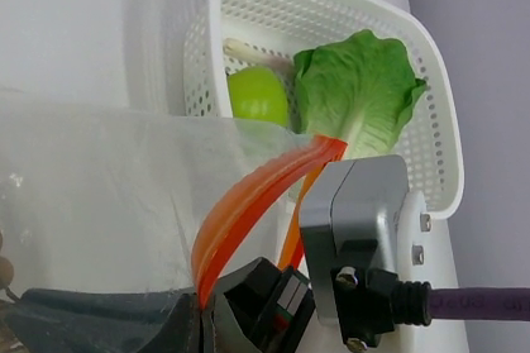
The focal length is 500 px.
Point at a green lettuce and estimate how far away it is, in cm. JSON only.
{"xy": [359, 90], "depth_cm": 46.6}
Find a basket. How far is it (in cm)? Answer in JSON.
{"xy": [272, 3], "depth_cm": 49.0}
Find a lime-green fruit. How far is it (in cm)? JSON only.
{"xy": [258, 96], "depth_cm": 40.9}
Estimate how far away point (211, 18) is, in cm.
38.1
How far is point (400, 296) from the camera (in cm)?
12.1
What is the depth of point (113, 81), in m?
0.423
